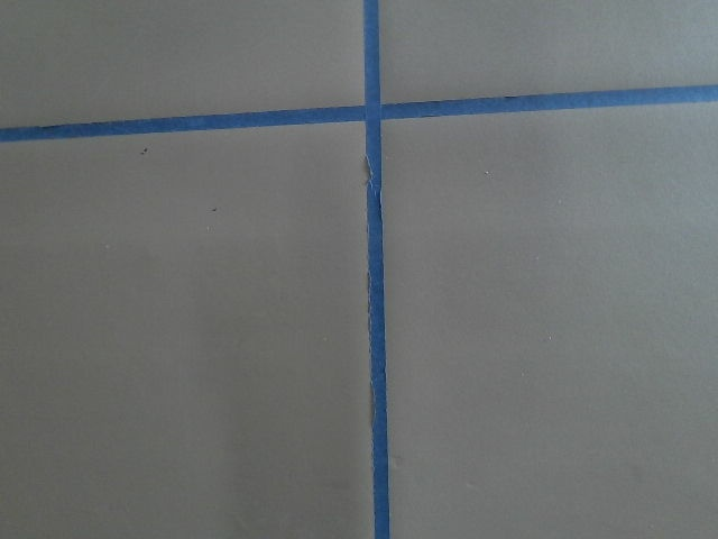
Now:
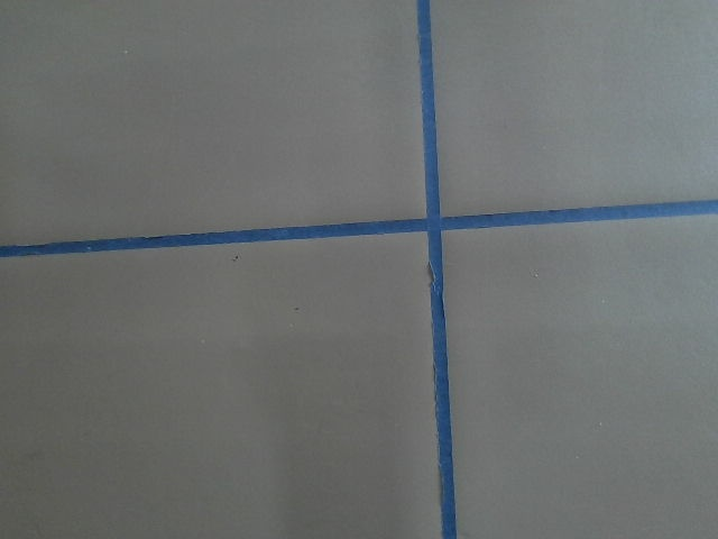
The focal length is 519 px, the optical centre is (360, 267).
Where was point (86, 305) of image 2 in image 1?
out of view
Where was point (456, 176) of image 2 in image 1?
[399, 56]
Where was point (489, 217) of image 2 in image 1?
[436, 104]
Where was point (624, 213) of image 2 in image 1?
[589, 101]
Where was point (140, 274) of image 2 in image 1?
[36, 169]
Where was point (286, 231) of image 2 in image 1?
[203, 120]
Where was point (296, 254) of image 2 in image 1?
[214, 146]
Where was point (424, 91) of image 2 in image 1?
out of view
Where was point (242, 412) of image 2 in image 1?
[154, 326]
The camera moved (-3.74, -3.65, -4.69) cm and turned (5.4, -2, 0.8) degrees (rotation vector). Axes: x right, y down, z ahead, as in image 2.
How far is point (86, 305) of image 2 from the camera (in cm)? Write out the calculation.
Same point in image 1: out of view, so can't triangulate
Depth by eye ≈ 43.0 cm
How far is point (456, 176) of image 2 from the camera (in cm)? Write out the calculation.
Same point in image 1: (399, 56)
Lens distortion: small
Corrected for the turn = (399, 56) rotated by (-5.4, 2, -0.8) degrees = (413, 110)
Shift in y = 110 - 176 = -66 px
Pixels from centre = 110 - 267 = -157 px
Depth = (focal length * move down - pixels from centre * move ahead) / shift = (519 * (-3.65) - (-157) * (-4.69)) / (-66) = (-1894.35 - 736.33) / (-66) = -2630.68 / (-66) = 39.9 cm
